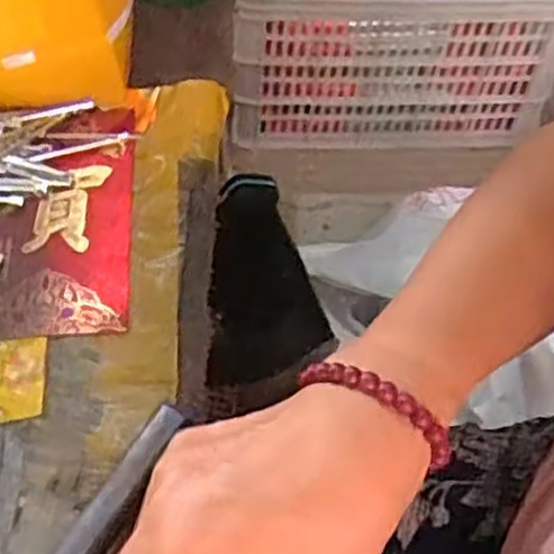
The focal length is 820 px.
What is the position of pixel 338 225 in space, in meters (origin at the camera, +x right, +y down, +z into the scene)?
(0.093, -0.078, 1.232)

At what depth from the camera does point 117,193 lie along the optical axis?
1.576ft

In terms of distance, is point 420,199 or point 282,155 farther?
point 282,155

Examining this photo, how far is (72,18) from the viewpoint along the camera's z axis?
469mm

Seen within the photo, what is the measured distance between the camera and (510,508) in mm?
518

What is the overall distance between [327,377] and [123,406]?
0.12m

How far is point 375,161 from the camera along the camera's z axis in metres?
1.33

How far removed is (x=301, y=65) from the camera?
119.7 centimetres

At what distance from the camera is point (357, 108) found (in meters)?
1.26

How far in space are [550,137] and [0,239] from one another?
30.2 cm

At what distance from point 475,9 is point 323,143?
0.32 metres

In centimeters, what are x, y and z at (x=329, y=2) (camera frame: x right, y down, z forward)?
(7.1, -36.9, 108.7)

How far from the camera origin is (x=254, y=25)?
110.6cm

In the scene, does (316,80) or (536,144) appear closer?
(536,144)

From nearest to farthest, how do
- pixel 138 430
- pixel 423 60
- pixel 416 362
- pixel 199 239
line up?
pixel 416 362 → pixel 138 430 → pixel 199 239 → pixel 423 60

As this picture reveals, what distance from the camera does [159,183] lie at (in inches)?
19.07

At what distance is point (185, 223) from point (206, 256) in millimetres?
22

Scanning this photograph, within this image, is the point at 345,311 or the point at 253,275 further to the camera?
the point at 345,311

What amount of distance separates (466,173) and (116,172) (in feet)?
3.16

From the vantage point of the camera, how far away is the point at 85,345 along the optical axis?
1.383 feet

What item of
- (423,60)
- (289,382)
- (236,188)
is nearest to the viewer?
(289,382)

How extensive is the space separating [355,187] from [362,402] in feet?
3.55

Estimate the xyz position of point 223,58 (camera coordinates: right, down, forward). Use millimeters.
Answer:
(-38, -153, 567)
